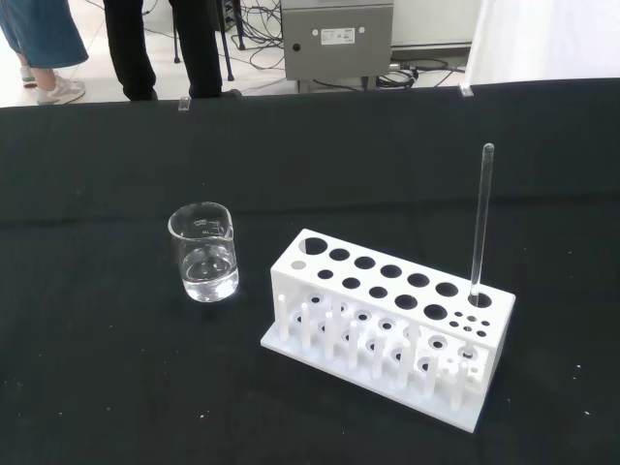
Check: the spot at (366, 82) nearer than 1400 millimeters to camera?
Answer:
No
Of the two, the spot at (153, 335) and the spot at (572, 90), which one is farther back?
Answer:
It would be the spot at (572, 90).
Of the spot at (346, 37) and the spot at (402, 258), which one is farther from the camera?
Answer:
It would be the spot at (346, 37).
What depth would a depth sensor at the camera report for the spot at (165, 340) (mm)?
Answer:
I'd say 642 millimeters.
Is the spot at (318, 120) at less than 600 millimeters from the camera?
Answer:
No
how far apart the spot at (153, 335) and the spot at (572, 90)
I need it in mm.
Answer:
Roughly 835 millimeters in a straight line.
